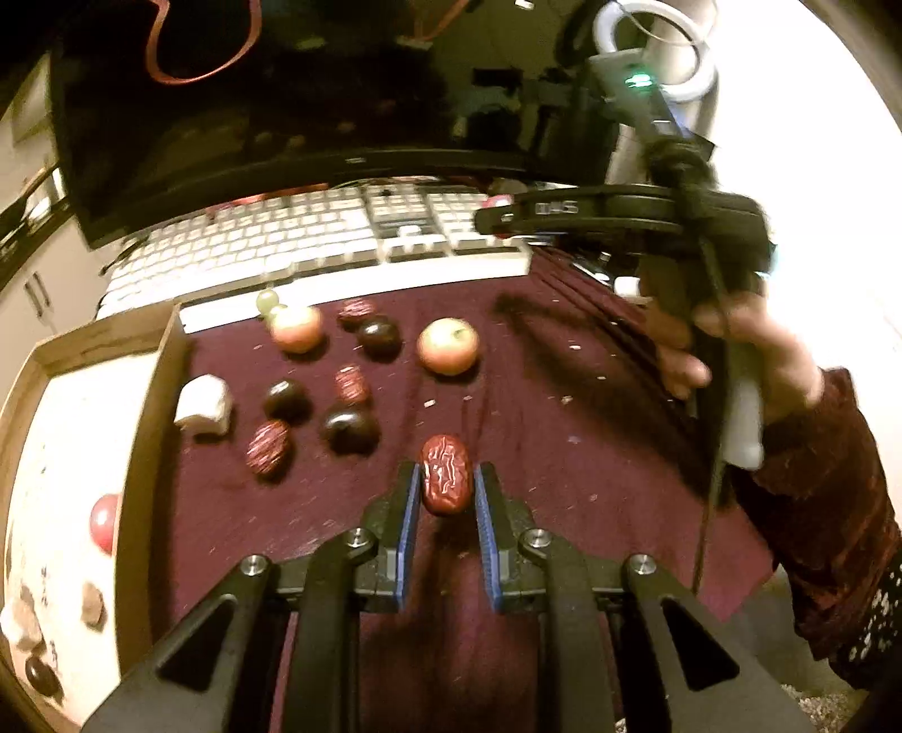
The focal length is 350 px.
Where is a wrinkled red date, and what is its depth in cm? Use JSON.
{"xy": [446, 473], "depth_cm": 11.6}
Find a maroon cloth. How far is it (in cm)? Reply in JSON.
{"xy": [564, 428], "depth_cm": 20.0}
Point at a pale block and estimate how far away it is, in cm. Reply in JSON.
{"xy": [203, 405], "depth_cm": 15.4}
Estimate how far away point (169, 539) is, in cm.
12.3
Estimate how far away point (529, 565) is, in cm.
7.5
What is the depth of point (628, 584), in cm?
6.2
